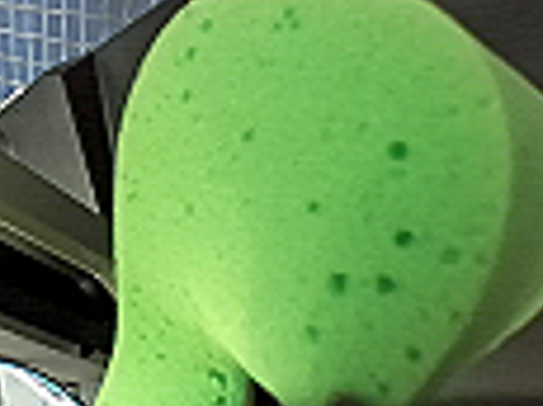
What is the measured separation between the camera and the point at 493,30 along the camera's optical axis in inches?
9.87

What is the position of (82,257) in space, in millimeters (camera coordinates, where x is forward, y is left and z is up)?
(212, 102, -30)

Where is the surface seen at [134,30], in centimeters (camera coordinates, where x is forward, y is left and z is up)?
(40.5, 13.9, 17.6)

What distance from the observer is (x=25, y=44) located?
30.85 inches

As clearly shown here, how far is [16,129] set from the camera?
45.2 centimetres

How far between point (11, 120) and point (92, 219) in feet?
1.074

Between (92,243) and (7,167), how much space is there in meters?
0.058

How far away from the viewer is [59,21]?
0.729 metres

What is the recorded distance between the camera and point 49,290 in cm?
22.8

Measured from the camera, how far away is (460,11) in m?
0.254

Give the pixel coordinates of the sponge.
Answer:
(304, 191)

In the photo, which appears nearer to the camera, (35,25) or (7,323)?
(7,323)

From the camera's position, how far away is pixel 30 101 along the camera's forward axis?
429 millimetres

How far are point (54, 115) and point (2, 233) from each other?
0.862 feet

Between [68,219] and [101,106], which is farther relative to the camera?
[101,106]

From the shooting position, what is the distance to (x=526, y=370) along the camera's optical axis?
28.7 cm

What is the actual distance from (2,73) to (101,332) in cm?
87.5
